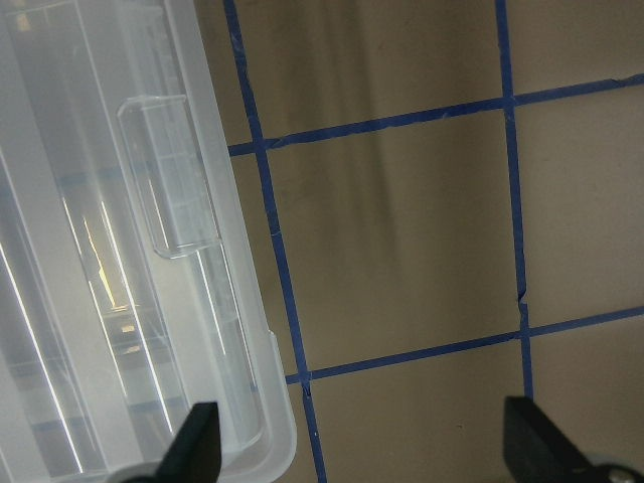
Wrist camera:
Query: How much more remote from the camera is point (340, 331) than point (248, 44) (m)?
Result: around 0.066 m
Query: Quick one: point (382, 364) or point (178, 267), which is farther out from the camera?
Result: point (382, 364)
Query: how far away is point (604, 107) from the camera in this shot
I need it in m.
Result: around 0.449 m
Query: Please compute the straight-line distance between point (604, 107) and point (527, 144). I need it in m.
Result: around 0.081 m
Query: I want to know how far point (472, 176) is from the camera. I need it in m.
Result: around 0.455 m
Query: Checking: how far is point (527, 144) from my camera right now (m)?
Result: around 0.452 m
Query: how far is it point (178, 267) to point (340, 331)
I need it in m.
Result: around 0.205 m
